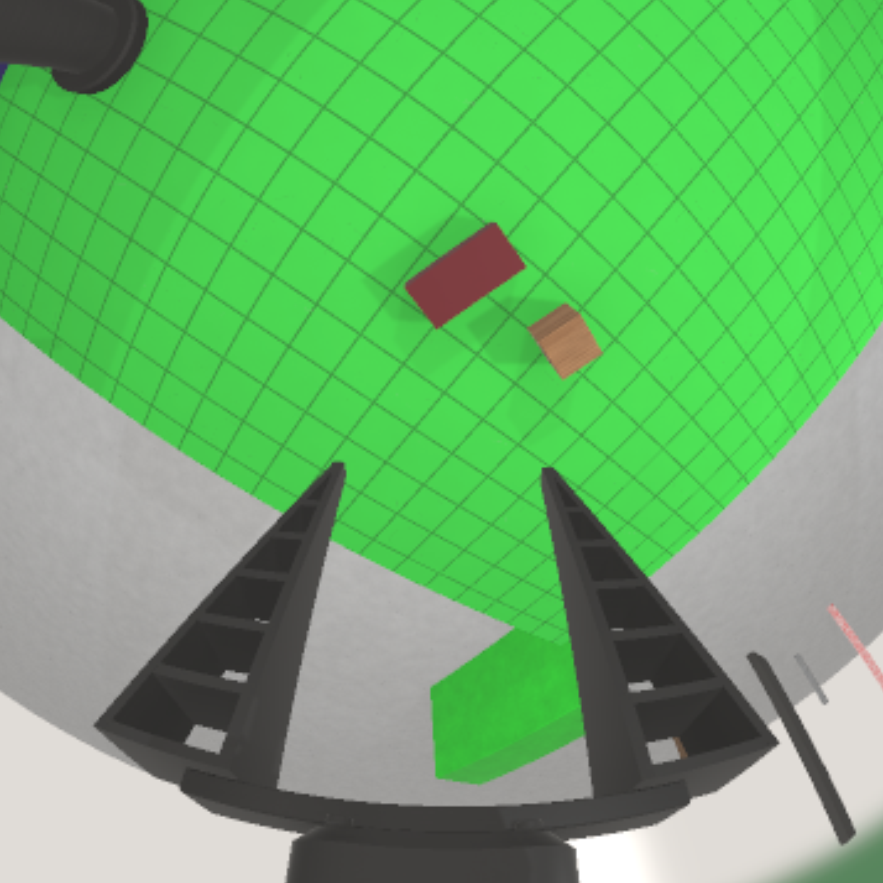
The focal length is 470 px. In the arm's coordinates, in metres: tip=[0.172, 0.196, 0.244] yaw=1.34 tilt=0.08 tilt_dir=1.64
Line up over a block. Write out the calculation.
Block: at (466, 275)
Going straight down, the gripper lands at: (427, 331)
Gap right in the picture ≈ 0.025 m
Gap up in the picture ≈ 0.047 m
Picture right, in the arm's axes = (cos(yaw), sin(yaw)) = (cos(1.34), sin(1.34)) = (0.229, 0.973)
Picture up, in the arm's axes = (-sin(yaw), cos(yaw)) = (-0.973, 0.229)
Move = gap right * picture right + gap up * picture up = 0.025 * (0.229, 0.973) + 0.047 * (-0.973, 0.229) = (-0.040, 0.035) m
Target = tip + move = (0.172, 0.196) + (-0.040, 0.035) = (0.132, 0.231) m
Length of the move = sqrt((-0.040)^2 + 0.035^2) = 0.053 m
Lined up already (within 0.02 m)? 0.053 >= 0.02, so no
